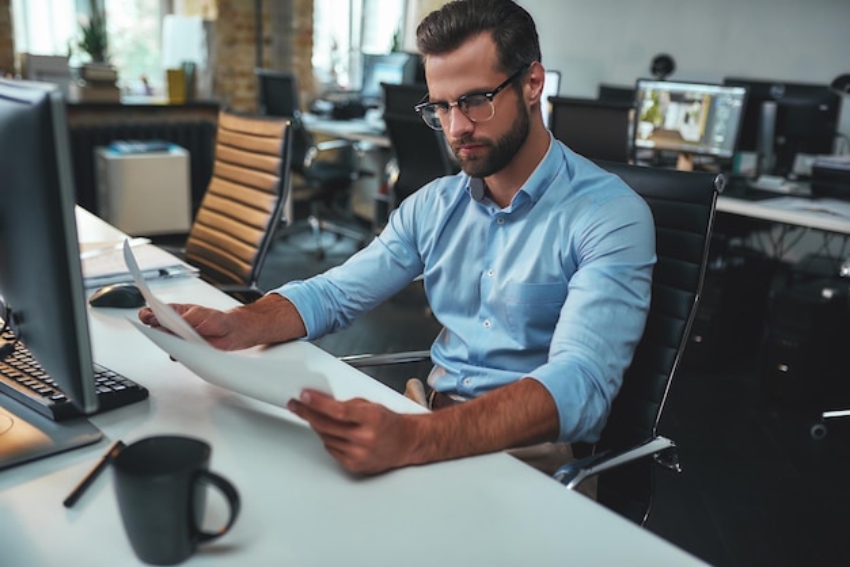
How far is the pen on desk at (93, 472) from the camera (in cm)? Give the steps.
Edge pixels: (123, 441), (64, 507)
Physical span ≈ 9.9 cm
Span in the image = sqrt((123 - 64)^2 + (507 - 441)^2) = 89 px
Focal length ≈ 750 px
Distance = focal length * physical span / span in the image = 750 * 9.9 / 89 = 83.4 cm
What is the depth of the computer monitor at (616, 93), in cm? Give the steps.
Edge pixels: (597, 91), (635, 96)
Physical span ≈ 22.3 cm
Span in the image = sqrt((635 - 597)^2 + (96 - 91)^2) = 38 px
Distance = focal length * physical span / span in the image = 750 * 22.3 / 38 = 440.1 cm
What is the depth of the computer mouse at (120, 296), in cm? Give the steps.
Edge pixels: (88, 300), (144, 300)
Physical span ≈ 10.6 cm
Span in the image = 144 - 88 = 56 px
Distance = focal length * physical span / span in the image = 750 * 10.6 / 56 = 142.0 cm
